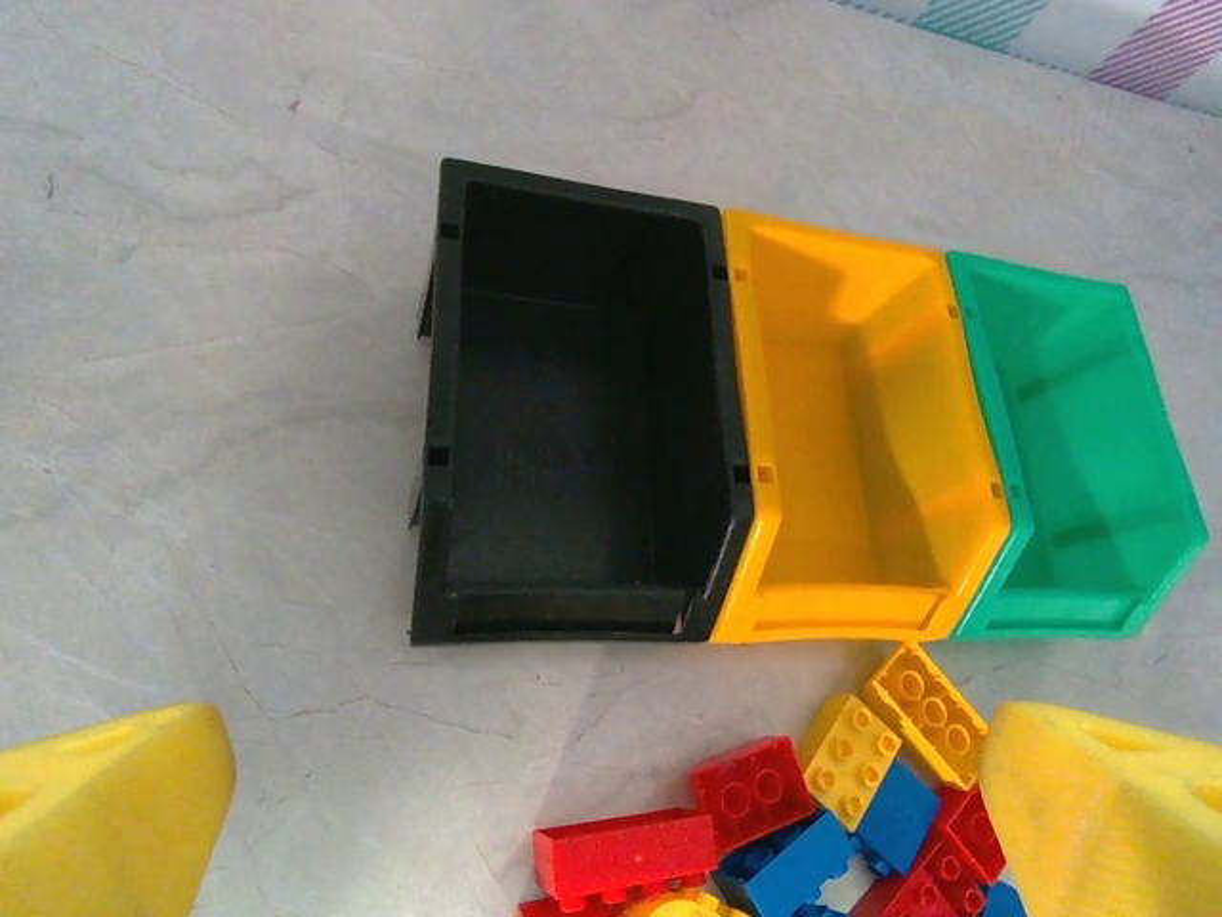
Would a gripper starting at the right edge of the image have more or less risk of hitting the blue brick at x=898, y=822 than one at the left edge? more
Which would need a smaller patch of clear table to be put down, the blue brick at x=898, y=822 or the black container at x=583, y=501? the blue brick
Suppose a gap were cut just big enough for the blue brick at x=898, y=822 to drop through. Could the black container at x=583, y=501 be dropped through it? no
